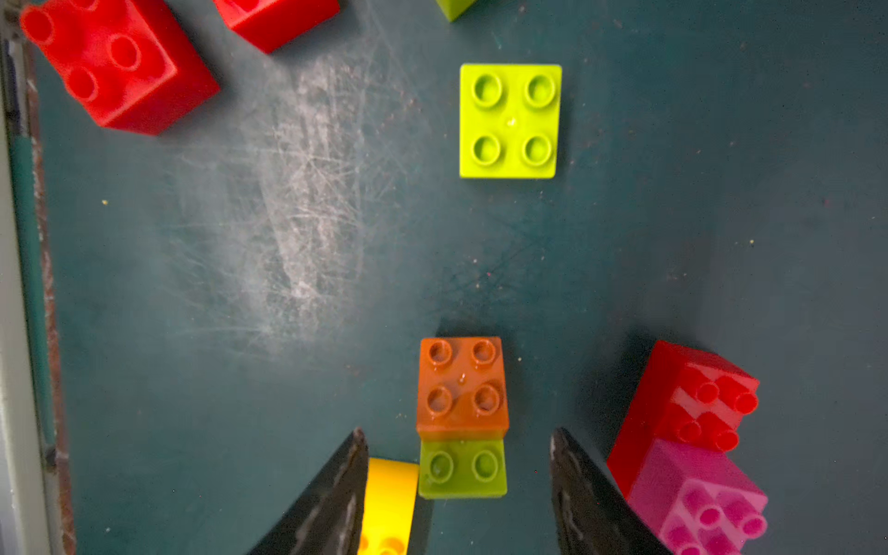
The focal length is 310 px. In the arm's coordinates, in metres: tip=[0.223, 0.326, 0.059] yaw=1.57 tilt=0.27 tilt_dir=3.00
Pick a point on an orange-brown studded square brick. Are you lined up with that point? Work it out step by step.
Orange-brown studded square brick: at (462, 385)
Going straight down, the gripper lands at: (448, 427)
Gap right in the image ≈ 0.006 m
Gap up in the image ≈ 0.010 m
Image right, in the arm's axes = (cos(yaw), sin(yaw)) = (cos(1.57), sin(1.57)) = (0.001, 1.000)
Image up, in the arm's axes = (-sin(yaw), cos(yaw)) = (-1.000, 0.001)
Move = gap right × image right + gap up × image up = 0.006 × (0.001, 1.000) + 0.010 × (-1.000, 0.001) = (-0.010, 0.006) m
Target = tip + move = (0.223, 0.326) + (-0.010, 0.006) = (0.213, 0.332) m
Distance to move = √((-0.010)² + 0.006²) = 0.012 m
Lined up (within 0.02 m)? 0.012 < 0.02, so yes
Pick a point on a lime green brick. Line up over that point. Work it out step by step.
Lime green brick: at (462, 469)
Going straight down, the gripper lands at: (448, 427)
Gap right in the image ≈ 0.005 m
Gap up in the image ≈ -0.014 m
Image right, in the arm's axes = (cos(yaw), sin(yaw)) = (cos(1.57), sin(1.57)) = (0.001, 1.000)
Image up, in the arm's axes = (-sin(yaw), cos(yaw)) = (-1.000, 0.001)
Move = gap right × image right + gap up × image up = 0.005 × (0.001, 1.000) + (-0.014) × (-1.000, 0.001) = (0.014, 0.005) m
Target = tip + move = (0.223, 0.326) + (0.014, 0.005) = (0.237, 0.331) m
Distance to move = √(0.014² + 0.005²) = 0.015 m
Lined up to begin with (within 0.02 m)? 0.015 < 0.02, so yes
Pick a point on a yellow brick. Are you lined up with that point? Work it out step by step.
Yellow brick: at (390, 496)
Going straight down, the gripper lands at: (448, 427)
Gap right in the image ≈ -0.025 m
Gap up in the image ≈ -0.054 m
Image right, in the arm's axes = (cos(yaw), sin(yaw)) = (cos(1.57), sin(1.57)) = (0.001, 1.000)
Image up, in the arm's axes = (-sin(yaw), cos(yaw)) = (-1.000, 0.001)
Move = gap right × image right + gap up × image up = -0.025 × (0.001, 1.000) + (-0.054) × (-1.000, 0.001) = (0.054, -0.025) m
Target = tip + move = (0.223, 0.326) + (0.054, -0.025) = (0.277, 0.301) m
Distance to move = √(0.054² + (-0.025)²) = 0.060 m
Lined up (within 0.02 m)? 0.060 ≥ 0.02, so no
